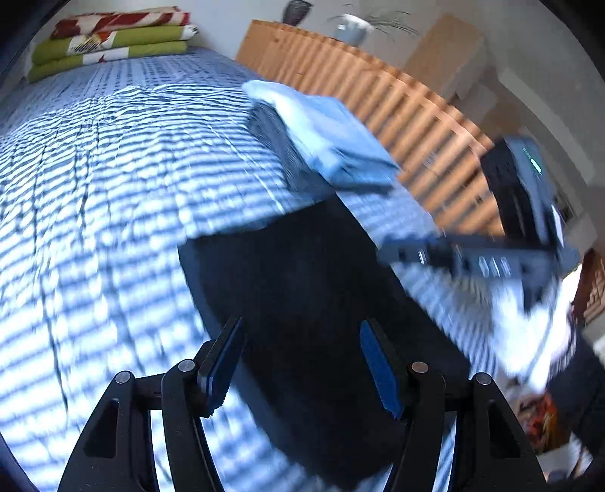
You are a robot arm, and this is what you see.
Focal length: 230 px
Seen from the camera, the point at (381, 142) lies at a depth of 63 centimeters.
Along the optical axis, the point at (103, 270) is offset behind the point at (418, 389) by 10 centimeters.
The point at (160, 140) has a depth from the camera of 28 centimeters.
The image puts the point at (172, 298) at a depth of 18 centimeters.
The nearer to the camera, of the point at (202, 335) and the point at (145, 175), is the point at (202, 335).
